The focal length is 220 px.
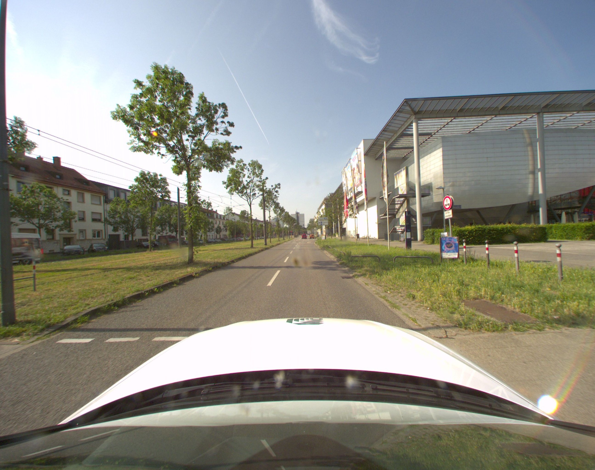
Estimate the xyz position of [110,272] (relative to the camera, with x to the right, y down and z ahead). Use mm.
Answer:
(-8301, 1660, 9694)

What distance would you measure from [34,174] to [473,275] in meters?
51.2

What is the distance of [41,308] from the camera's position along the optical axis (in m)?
4.54

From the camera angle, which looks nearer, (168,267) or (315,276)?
(315,276)

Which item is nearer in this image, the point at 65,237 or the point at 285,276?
the point at 285,276

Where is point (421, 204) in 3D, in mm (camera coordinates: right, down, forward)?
(15419, -3665, 28569)

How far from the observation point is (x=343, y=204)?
127ft

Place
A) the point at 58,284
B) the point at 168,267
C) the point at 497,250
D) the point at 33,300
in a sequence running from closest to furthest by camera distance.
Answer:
the point at 33,300
the point at 58,284
the point at 168,267
the point at 497,250

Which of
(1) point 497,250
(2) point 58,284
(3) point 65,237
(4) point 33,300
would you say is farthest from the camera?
(3) point 65,237

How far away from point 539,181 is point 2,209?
44.3 m

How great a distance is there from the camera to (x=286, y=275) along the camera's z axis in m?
8.39

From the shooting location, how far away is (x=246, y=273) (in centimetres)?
893

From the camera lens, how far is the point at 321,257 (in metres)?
15.1

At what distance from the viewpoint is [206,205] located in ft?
122

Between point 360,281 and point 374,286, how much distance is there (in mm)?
873

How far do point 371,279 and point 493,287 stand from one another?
304 cm

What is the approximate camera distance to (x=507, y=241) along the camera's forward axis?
18417 millimetres

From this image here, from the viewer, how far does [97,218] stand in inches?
1597

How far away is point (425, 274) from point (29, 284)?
12.9m

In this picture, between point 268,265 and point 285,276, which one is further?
point 268,265

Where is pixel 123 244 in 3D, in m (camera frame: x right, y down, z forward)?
(-35.24, 2.01, 44.07)

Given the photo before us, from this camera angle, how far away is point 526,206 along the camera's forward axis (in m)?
44.4

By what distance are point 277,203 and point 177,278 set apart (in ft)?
99.3
